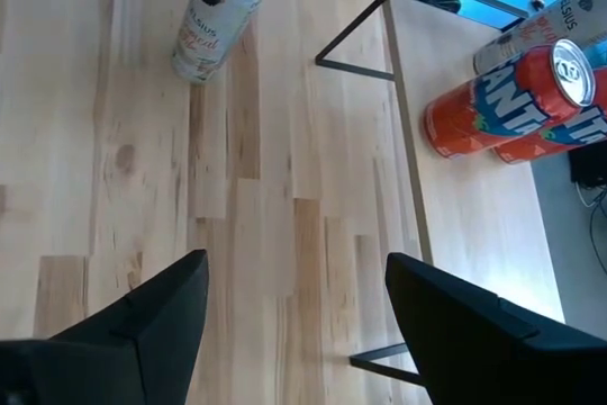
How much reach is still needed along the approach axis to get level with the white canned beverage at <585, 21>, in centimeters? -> The forward offset of the white canned beverage at <585, 21> from the gripper's fingertips along the gripper's axis is 27.7 cm.
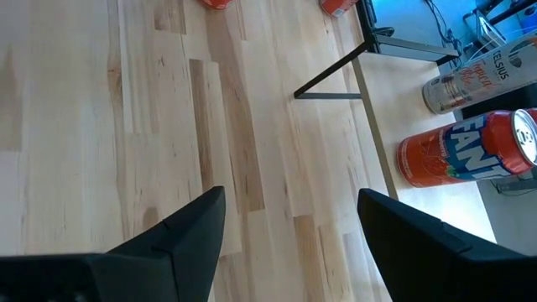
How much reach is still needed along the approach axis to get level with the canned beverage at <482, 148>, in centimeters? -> The forward offset of the canned beverage at <482, 148> from the gripper's fingertips along the gripper's axis is 14.0 cm.
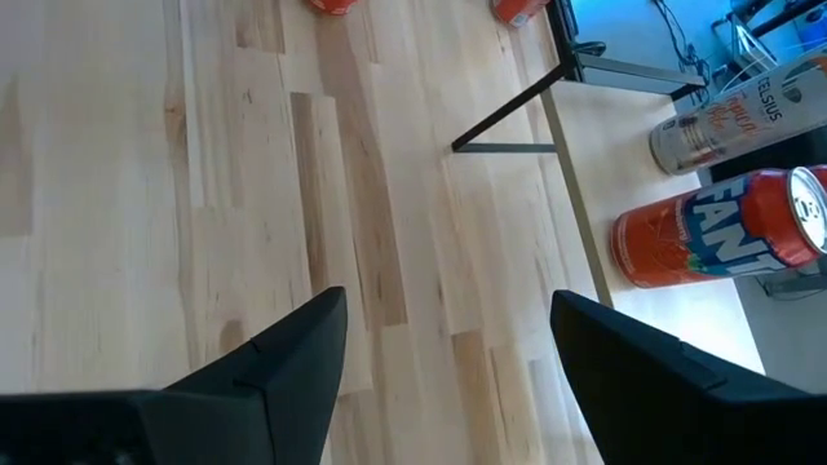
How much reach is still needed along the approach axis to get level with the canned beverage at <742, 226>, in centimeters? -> The forward offset of the canned beverage at <742, 226> from the gripper's fingertips along the gripper's axis is 14.0 cm.
